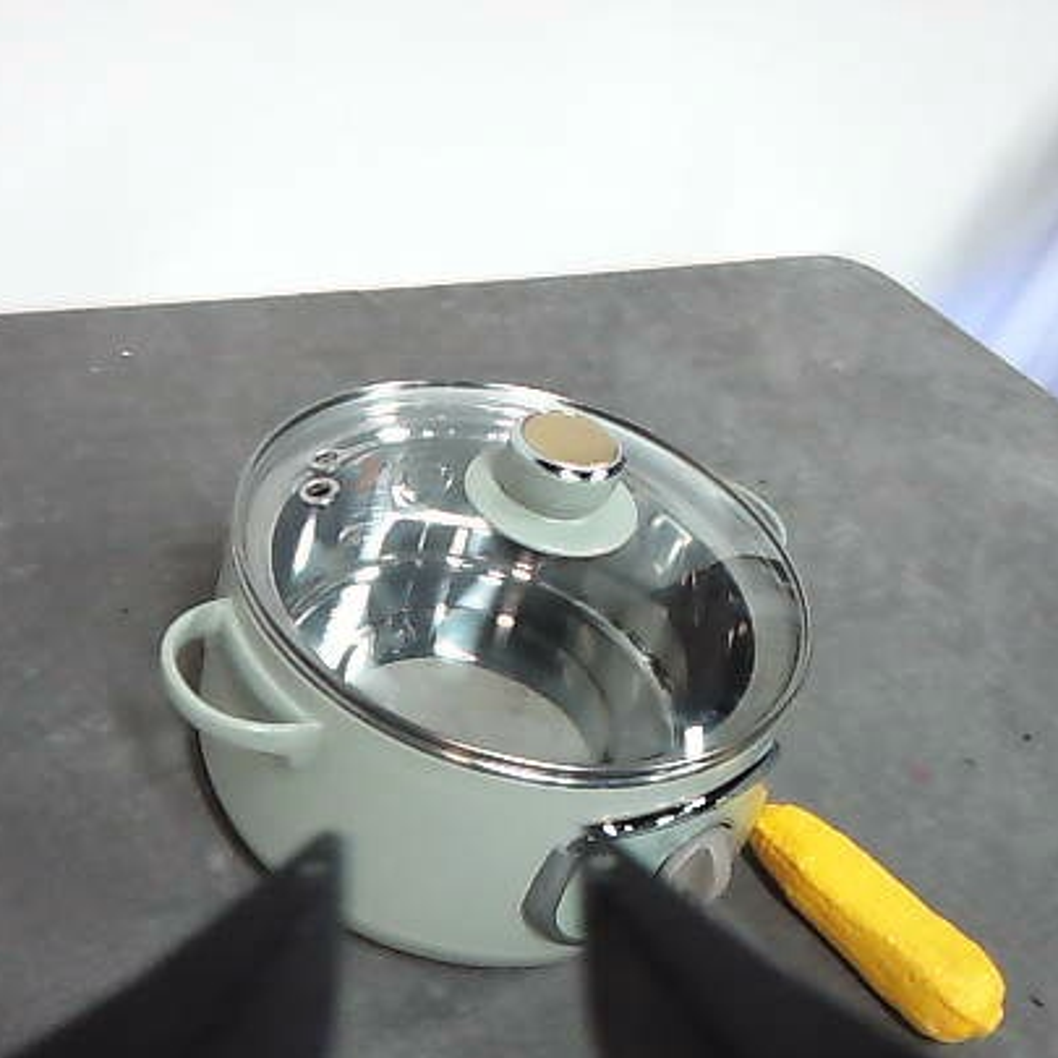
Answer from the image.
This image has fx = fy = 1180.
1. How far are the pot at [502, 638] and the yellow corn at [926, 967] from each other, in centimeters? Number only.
24.0
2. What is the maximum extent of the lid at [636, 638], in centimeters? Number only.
23.6
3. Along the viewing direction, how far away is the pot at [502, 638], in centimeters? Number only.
59.1
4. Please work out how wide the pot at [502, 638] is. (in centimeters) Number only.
22.4
